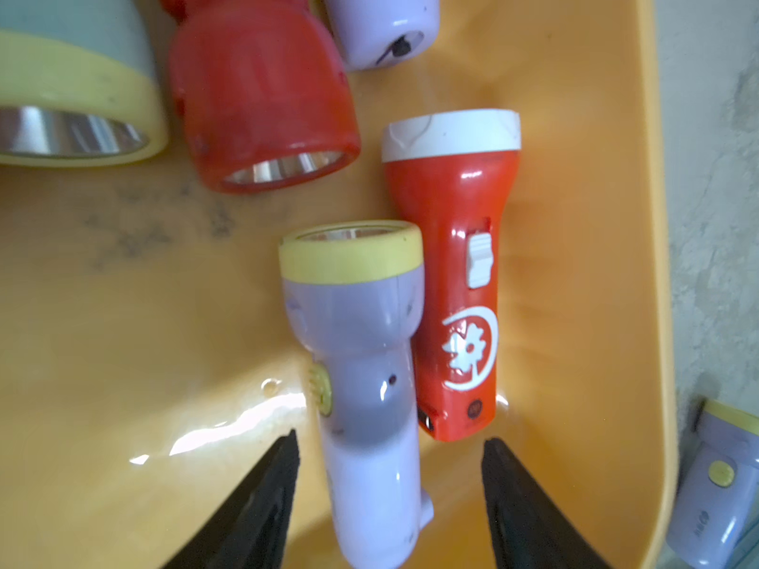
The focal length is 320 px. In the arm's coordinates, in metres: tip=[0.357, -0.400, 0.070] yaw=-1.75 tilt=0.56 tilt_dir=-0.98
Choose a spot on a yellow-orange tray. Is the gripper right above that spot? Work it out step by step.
Yellow-orange tray: pixel (593, 246)
Going straight down, the gripper lands at: (381, 436)
Error right in the image ≈ 0.069 m
Error up in the image ≈ 0.058 m
Image right, in the arm's axes = (cos(yaw), sin(yaw)) = (cos(-1.75), sin(-1.75)) = (-0.178, -0.984)
Image up, in the arm's axes = (-sin(yaw), cos(yaw)) = (0.984, -0.178)
Move = error right × image right + error up × image up = 0.069 × (-0.178, -0.984) + 0.058 × (0.984, -0.178) = (0.045, -0.078) m
New position = tip + move = (0.357, -0.400) + (0.045, -0.078) = (0.402, -0.478) m
Length of the move = √(0.045² + (-0.078)²) = 0.090 m
Lined up (within 0.02 m)? 0.090 ≥ 0.02, so no
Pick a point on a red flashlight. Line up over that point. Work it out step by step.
Red flashlight: pixel (459, 305)
Going straight down, the gripper lands at: (381, 436)
Error right in the image ≈ 0.031 m
Error up in the image ≈ 0.038 m
Image right, in the arm's axes = (cos(yaw), sin(yaw)) = (cos(-1.75), sin(-1.75)) = (-0.178, -0.984)
Image up, in the arm's axes = (-sin(yaw), cos(yaw)) = (0.984, -0.178)
Move = error right × image right + error up × image up = 0.031 × (-0.178, -0.984) + 0.038 × (0.984, -0.178) = (0.032, -0.037) m
New position = tip + move = (0.357, -0.400) + (0.032, -0.037) = (0.389, -0.437) m
Length of the move = √(0.032² + (-0.037)²) = 0.049 m
Already lined up (within 0.02 m)? 0.049 ≥ 0.02, so no
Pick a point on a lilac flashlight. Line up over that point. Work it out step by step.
Lilac flashlight: pixel (360, 373)
Going straight down, the gripper lands at: (381, 436)
Error right in the image ≈ -0.008 m
Error up in the image ≈ 0.022 m
Image right, in the arm's axes = (cos(yaw), sin(yaw)) = (cos(-1.75), sin(-1.75)) = (-0.178, -0.984)
Image up, in the arm's axes = (-sin(yaw), cos(yaw)) = (0.984, -0.178)
Move = error right × image right + error up × image up = -0.008 × (-0.178, -0.984) + 0.022 × (0.984, -0.178) = (0.023, 0.004) m
New position = tip + move = (0.357, -0.400) + (0.023, 0.004) = (0.380, -0.396) m
Length of the move = √(0.023² + 0.004²) = 0.023 m
Already lined up (within 0.02 m)? 0.023 ≥ 0.02, so no
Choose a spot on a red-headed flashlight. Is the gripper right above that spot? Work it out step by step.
Red-headed flashlight: pixel (257, 97)
Going straight down, the gripper lands at: (381, 436)
Error right in the image ≈ -0.034 m
Error up in the image ≈ 0.090 m
Image right, in the arm's axes = (cos(yaw), sin(yaw)) = (cos(-1.75), sin(-1.75)) = (-0.178, -0.984)
Image up, in the arm's axes = (-sin(yaw), cos(yaw)) = (0.984, -0.178)
Move = error right × image right + error up × image up = -0.034 × (-0.178, -0.984) + 0.090 × (0.984, -0.178) = (0.095, 0.017) m
New position = tip + move = (0.357, -0.400) + (0.095, 0.017) = (0.452, -0.383) m
Length of the move = √(0.095² + 0.017²) = 0.097 m
Lined up (within 0.02 m)? 0.097 ≥ 0.02, so no
